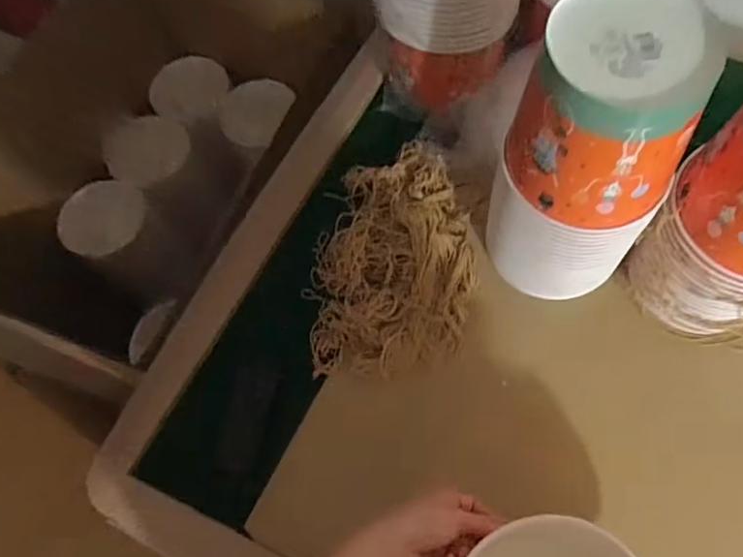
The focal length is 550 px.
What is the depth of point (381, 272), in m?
0.612
